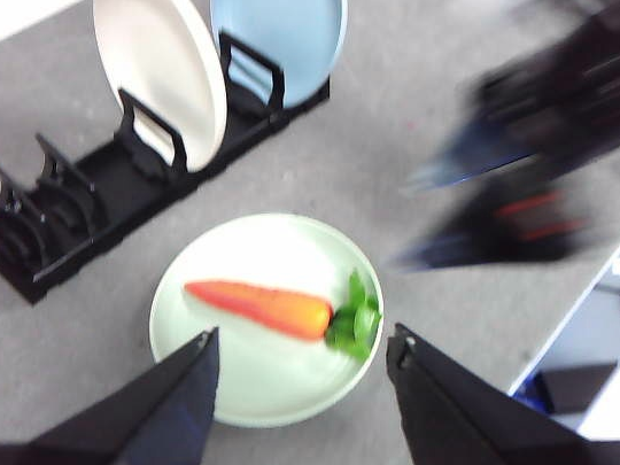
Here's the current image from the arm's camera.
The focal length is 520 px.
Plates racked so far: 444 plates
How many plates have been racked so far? So far, 444 plates have been racked.
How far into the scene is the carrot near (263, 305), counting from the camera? Looks like 450 mm.
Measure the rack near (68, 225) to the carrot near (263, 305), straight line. About 219 mm apart.
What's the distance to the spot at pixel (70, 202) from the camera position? 528 mm or so.
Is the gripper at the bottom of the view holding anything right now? No, its jaws are open and it isn't holding anything.
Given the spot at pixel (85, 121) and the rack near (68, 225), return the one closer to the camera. The rack near (68, 225) sits closer.
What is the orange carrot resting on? a pale plate
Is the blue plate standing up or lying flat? standing upright
